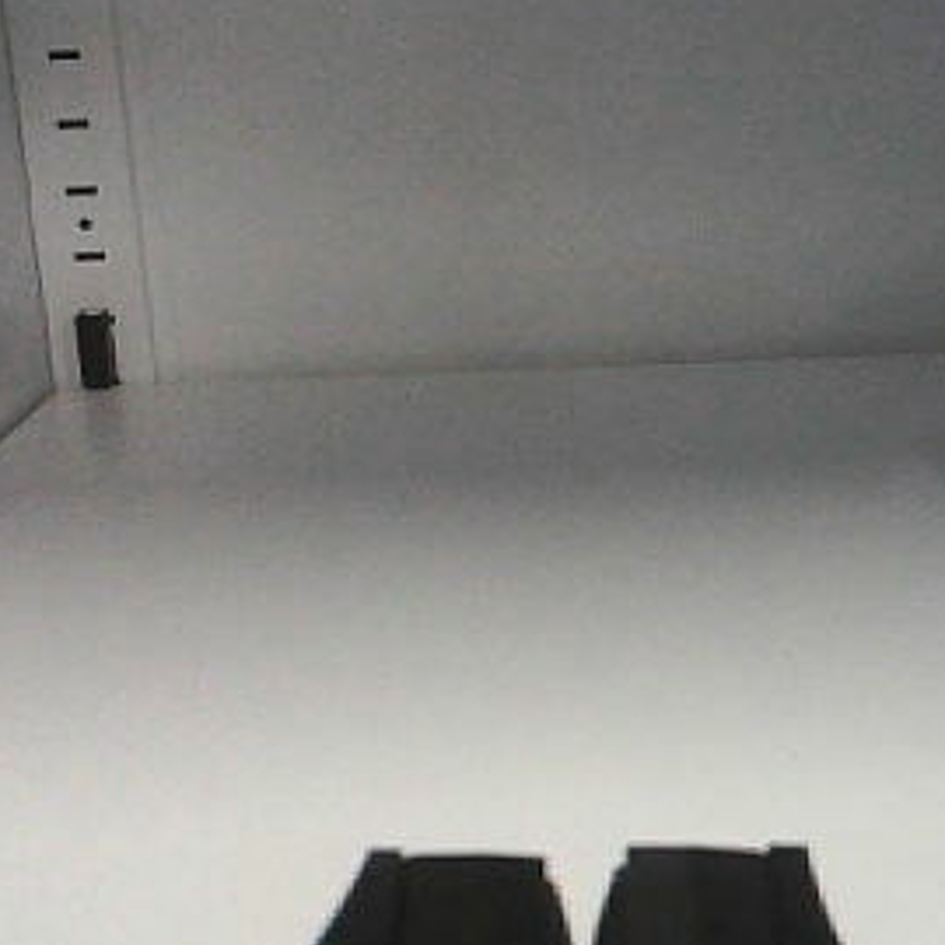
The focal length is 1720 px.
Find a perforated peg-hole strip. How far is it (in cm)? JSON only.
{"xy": [68, 82], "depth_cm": 52.8}
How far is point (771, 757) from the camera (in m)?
0.278
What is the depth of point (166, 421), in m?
0.506
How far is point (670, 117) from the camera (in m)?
0.540
